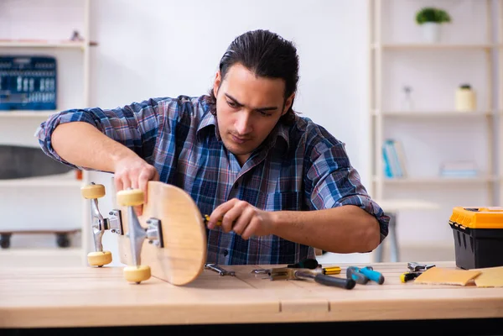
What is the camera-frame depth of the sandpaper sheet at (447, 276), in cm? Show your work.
Edges: (414, 281), (480, 272)
Physical span across the view ≈ 14.1 cm
Span in the image = √((480 - 414)² + (281 - 272)²) = 67 px
Focal length ≈ 1130 px
Distance = focal length · physical span / span in the image = 1130 · 14.1 / 67 = 237.8 cm
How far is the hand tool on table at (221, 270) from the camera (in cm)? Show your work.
Edges: (205, 264), (234, 276)
Physical span across the view ≈ 6.9 cm
Span in the image = √((234 - 205)² + (276 - 264)²) = 31 px
Distance = focal length · physical span / span in the image = 1130 · 6.9 / 31 = 251.5 cm
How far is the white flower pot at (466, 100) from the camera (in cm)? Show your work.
Edges: (465, 88), (465, 111)
Physical span across the view ≈ 11.5 cm
Span in the image = 111 - 88 = 23 px
Distance = focal length · physical span / span in the image = 1130 · 11.5 / 23 = 565.0 cm
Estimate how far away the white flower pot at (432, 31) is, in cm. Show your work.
Edges: (430, 22), (430, 42)
Physical span across the view ≈ 10.3 cm
Span in the image = 42 - 22 = 20 px
Distance = focal length · physical span / span in the image = 1130 · 10.3 / 20 = 582.0 cm
